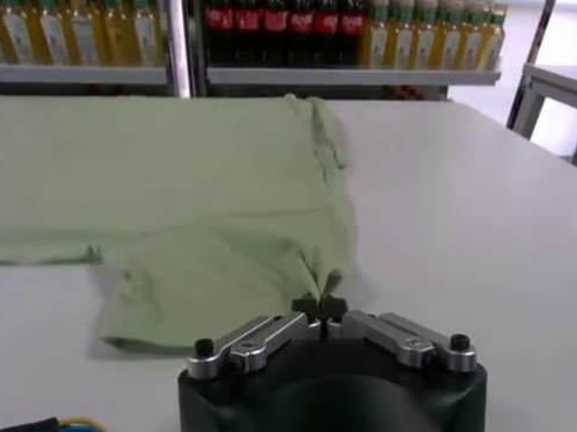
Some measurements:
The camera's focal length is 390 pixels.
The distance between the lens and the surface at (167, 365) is 20.5 centimetres.
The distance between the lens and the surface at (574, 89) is 89.3 centimetres.
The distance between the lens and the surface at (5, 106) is 50.7 centimetres.
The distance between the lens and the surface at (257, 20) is 103.9 centimetres.
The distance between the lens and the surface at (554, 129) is 210.2 centimetres.
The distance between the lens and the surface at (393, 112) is 57.9 centimetres.
